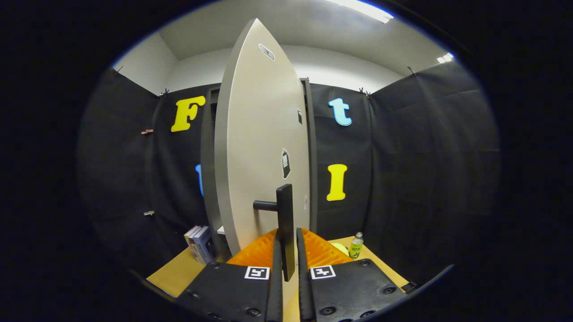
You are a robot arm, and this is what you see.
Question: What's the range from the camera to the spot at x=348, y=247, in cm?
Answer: Around 68.0 cm.

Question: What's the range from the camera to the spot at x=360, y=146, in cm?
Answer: Around 112.3 cm.

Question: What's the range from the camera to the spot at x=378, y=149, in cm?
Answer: Around 108.3 cm.

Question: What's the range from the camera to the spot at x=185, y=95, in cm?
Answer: Around 77.8 cm.

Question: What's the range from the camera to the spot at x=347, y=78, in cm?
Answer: Around 115.3 cm.

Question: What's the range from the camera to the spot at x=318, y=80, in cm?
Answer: Around 110.2 cm.

